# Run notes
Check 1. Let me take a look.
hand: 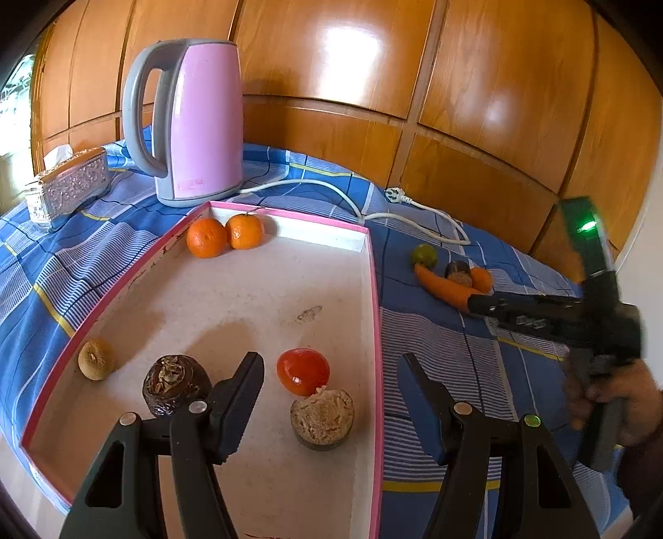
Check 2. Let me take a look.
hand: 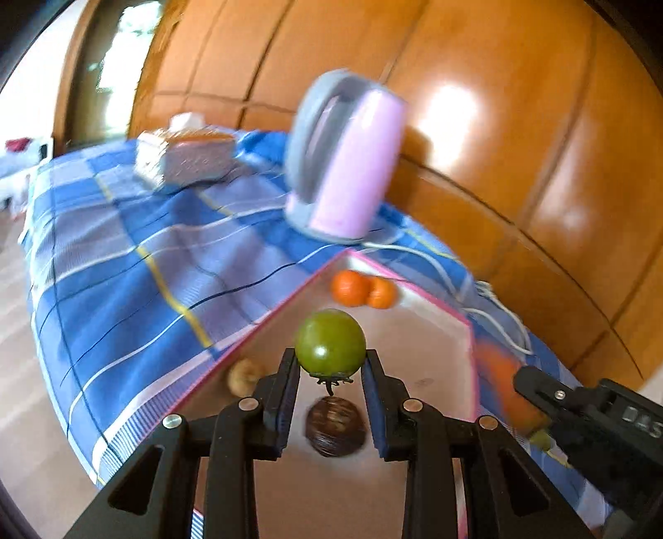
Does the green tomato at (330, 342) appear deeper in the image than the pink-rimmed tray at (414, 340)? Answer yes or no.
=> no
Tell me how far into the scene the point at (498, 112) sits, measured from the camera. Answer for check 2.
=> approximately 0.327 m
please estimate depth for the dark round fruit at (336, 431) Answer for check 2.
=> approximately 0.135 m
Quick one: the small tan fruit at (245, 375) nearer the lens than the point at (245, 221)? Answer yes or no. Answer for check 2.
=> yes
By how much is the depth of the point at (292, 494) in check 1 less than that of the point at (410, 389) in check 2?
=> 0.114 m
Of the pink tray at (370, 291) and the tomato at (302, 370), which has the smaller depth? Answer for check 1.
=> the tomato
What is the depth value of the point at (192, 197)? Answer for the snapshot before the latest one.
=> approximately 0.294 m
